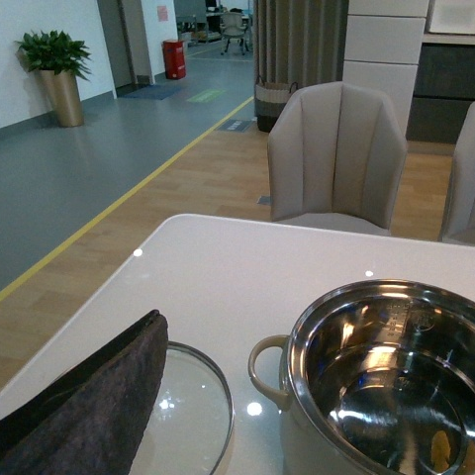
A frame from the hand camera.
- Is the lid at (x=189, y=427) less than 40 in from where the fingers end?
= Yes.
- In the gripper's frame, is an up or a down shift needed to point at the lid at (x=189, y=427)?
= Down.
